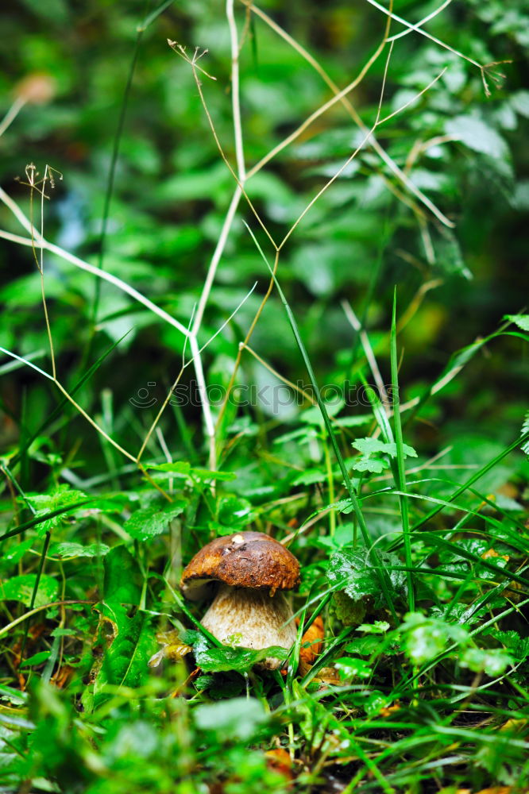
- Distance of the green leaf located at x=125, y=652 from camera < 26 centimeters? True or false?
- false
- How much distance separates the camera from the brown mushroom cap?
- ~41.6 centimeters
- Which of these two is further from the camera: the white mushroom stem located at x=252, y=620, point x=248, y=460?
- point x=248, y=460
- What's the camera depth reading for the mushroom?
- ~44.5 centimeters
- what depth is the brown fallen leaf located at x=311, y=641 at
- ~42.8 centimeters
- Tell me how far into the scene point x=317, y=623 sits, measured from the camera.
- ~44.9 centimeters
